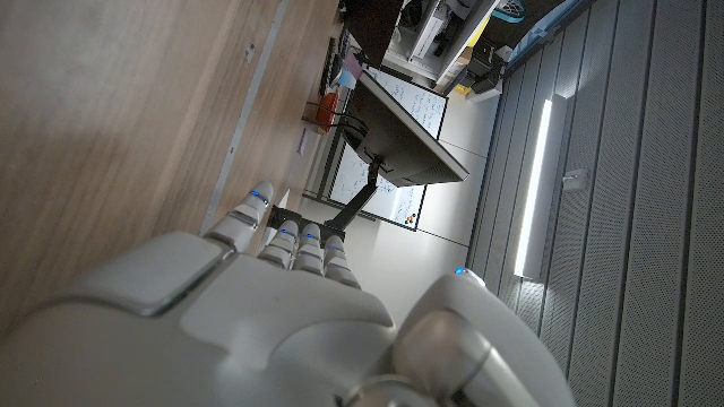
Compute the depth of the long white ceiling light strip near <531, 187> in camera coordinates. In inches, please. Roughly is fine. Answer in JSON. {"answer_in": 67}
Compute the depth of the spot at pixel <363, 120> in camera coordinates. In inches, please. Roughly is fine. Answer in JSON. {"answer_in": 30}
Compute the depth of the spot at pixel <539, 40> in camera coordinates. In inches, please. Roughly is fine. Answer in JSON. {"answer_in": 84}
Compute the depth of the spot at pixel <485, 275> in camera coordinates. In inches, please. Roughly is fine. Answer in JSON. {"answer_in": 82}
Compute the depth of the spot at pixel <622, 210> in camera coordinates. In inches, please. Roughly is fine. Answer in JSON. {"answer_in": 50}
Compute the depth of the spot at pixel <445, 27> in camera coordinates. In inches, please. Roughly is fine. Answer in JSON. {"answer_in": 84}
